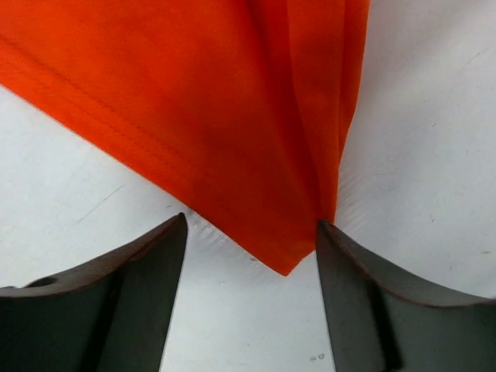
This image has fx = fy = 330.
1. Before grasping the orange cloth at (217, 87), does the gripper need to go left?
yes
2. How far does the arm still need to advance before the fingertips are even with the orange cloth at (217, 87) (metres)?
0.036 m from the fingertips.
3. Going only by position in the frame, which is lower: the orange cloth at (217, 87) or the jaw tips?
The jaw tips are lower in the frame.
